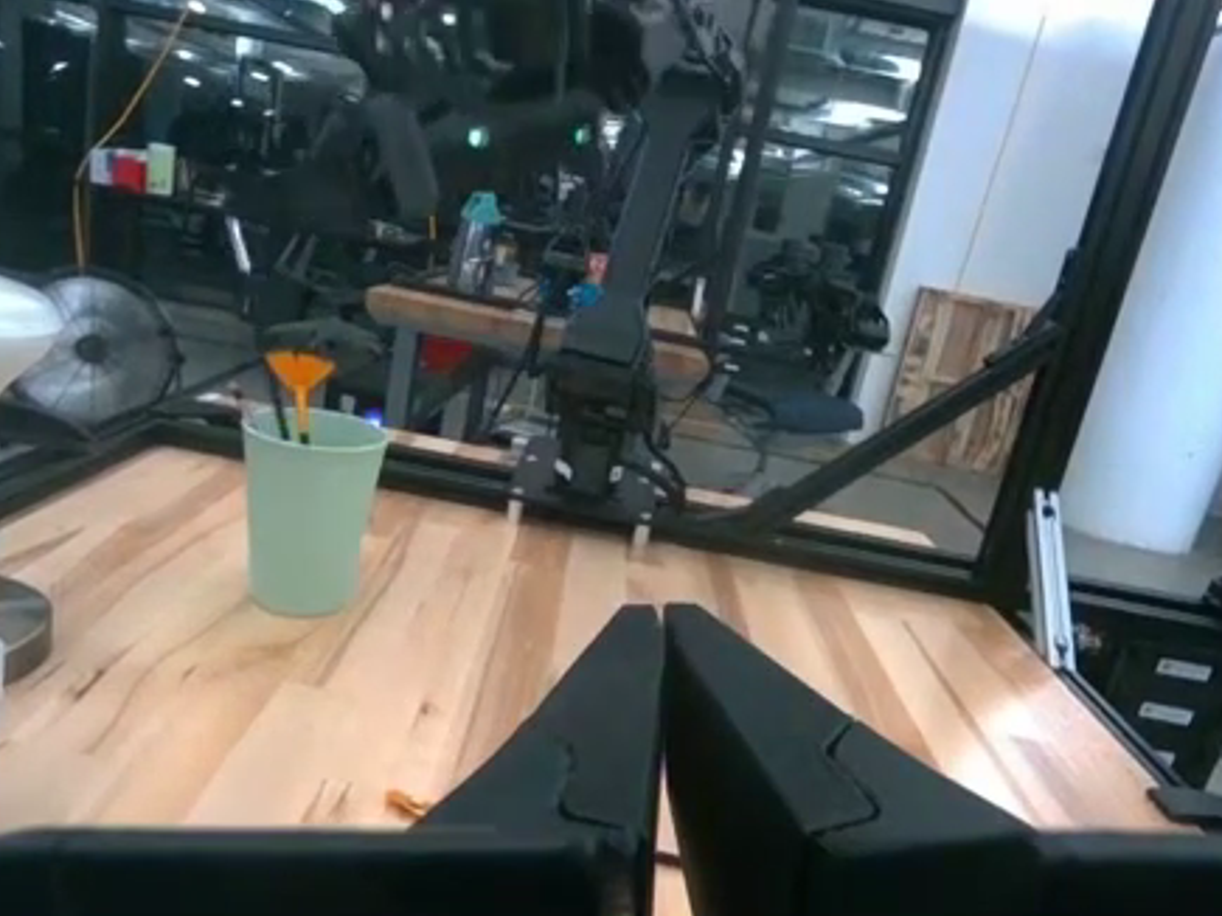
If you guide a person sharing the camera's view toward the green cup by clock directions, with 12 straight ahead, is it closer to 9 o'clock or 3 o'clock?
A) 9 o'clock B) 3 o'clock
A
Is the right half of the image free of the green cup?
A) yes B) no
A
